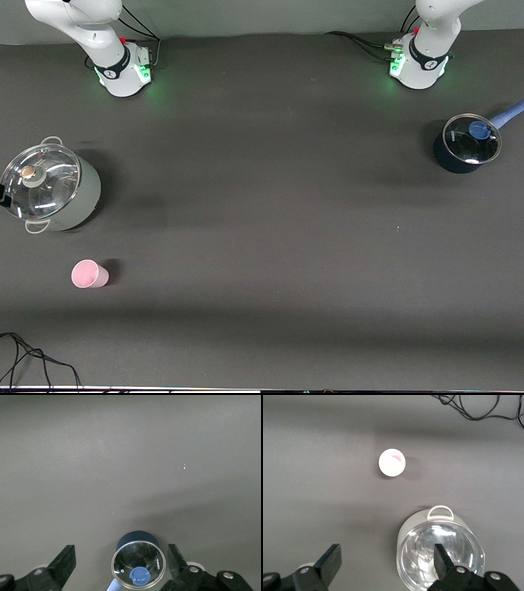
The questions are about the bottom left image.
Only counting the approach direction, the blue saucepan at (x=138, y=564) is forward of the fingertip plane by 29.9 cm.
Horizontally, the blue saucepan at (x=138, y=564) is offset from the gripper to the right.
